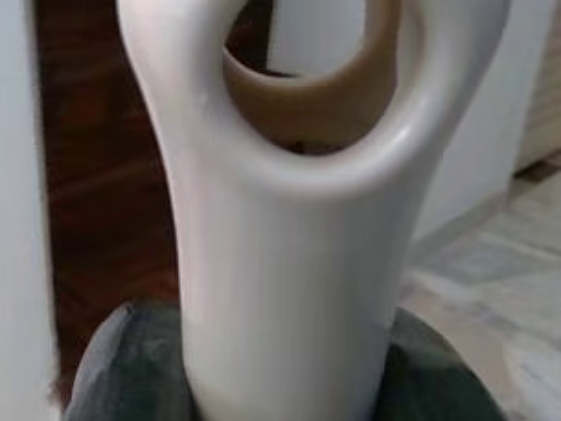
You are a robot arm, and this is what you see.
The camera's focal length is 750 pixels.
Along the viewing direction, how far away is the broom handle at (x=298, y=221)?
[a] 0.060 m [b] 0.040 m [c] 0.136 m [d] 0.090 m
[a] 0.060 m
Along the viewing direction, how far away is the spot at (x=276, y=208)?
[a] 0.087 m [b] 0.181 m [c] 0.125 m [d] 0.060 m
[d] 0.060 m
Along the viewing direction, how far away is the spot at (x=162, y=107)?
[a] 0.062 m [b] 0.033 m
[a] 0.062 m
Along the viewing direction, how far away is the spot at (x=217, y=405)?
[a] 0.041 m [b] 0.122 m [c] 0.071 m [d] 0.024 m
[c] 0.071 m
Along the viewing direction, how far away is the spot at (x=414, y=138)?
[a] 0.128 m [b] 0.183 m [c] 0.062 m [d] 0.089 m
[c] 0.062 m
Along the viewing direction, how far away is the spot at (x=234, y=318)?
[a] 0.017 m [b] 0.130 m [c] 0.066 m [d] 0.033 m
[c] 0.066 m
